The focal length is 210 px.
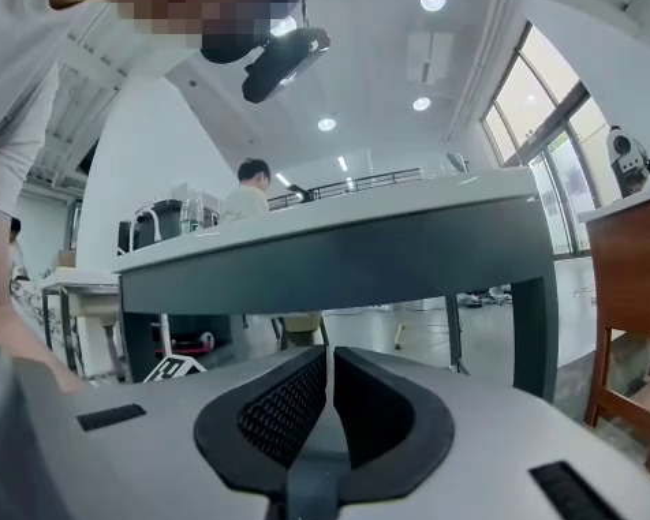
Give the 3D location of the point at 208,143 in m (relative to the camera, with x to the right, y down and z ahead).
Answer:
(-2.112, -2.048, 3.086)

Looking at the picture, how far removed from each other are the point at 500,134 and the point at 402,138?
296.8 centimetres

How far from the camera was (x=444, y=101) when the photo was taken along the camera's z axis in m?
4.44

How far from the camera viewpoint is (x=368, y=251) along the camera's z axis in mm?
182

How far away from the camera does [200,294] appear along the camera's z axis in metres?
0.24

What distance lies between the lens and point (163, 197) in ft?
7.28

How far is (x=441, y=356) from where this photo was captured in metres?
0.80

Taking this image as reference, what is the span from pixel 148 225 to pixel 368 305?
1677mm

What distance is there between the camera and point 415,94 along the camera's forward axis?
4.39 metres

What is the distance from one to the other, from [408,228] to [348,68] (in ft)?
19.44

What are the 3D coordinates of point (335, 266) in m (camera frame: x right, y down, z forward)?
(0.009, 0.006, 0.190)

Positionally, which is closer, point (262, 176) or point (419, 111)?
point (262, 176)

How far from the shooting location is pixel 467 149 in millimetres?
4952

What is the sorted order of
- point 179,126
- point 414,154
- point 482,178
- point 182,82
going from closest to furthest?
point 482,178
point 179,126
point 182,82
point 414,154

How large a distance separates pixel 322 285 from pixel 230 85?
6076mm

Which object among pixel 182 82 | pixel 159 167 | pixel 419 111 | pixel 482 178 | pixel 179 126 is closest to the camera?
pixel 482 178

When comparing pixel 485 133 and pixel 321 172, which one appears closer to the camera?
pixel 485 133

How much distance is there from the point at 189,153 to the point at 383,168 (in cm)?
595.5

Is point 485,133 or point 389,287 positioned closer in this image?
point 389,287

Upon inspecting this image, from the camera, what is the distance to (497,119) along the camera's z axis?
11.810ft

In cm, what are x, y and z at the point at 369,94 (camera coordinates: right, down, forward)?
(118.6, -444.4, 450.6)

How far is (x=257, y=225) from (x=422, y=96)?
6.76m

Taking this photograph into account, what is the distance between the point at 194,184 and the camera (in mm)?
2789
